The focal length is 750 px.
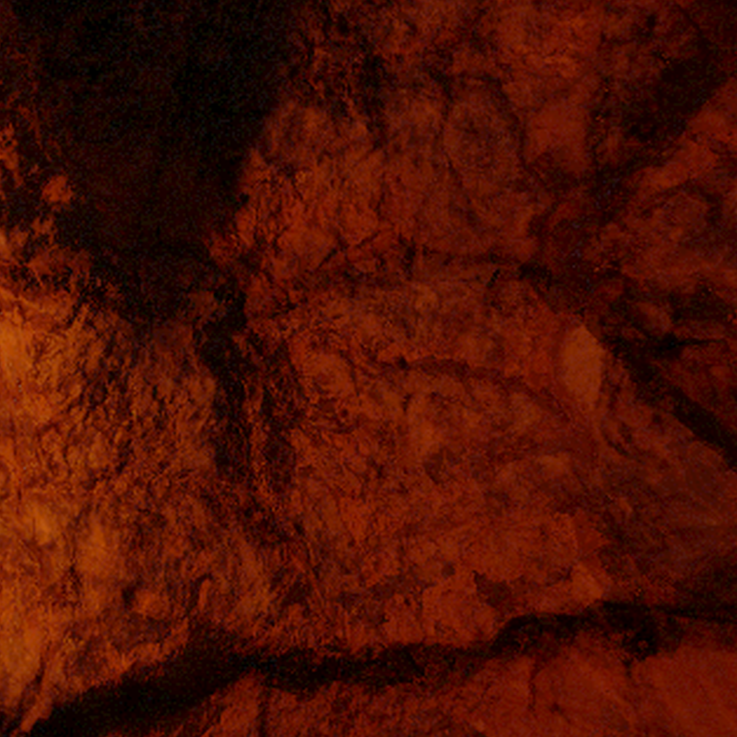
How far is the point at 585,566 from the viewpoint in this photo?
1.58 metres

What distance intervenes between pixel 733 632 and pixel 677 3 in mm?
1234

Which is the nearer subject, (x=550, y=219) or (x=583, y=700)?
(x=583, y=700)

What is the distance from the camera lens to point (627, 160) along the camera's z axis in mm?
1641

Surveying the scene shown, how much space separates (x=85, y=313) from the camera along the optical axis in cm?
184

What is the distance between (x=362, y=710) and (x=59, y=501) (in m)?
0.92

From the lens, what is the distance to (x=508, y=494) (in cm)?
168

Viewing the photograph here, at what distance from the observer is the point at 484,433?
1.73 m

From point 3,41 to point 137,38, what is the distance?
0.33 metres

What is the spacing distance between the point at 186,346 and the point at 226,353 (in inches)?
4.2

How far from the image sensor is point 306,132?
6.39ft

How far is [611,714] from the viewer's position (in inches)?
60.6

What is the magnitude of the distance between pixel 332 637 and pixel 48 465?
855 mm

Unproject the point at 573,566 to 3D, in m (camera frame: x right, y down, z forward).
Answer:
(0.40, 0.40, 1.59)

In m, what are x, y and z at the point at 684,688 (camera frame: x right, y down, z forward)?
(0.56, 0.59, 1.48)

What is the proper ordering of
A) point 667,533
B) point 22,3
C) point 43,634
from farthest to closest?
point 43,634 → point 22,3 → point 667,533

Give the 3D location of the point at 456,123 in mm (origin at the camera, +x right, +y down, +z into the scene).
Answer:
(199, -591, 1855)

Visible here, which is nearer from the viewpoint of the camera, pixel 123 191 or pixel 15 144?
pixel 15 144

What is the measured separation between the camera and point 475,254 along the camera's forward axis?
1803 millimetres

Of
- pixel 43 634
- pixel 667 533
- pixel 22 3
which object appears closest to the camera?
pixel 667 533

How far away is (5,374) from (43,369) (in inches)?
8.9

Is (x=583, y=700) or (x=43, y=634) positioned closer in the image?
(x=583, y=700)

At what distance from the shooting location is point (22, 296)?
1820 mm
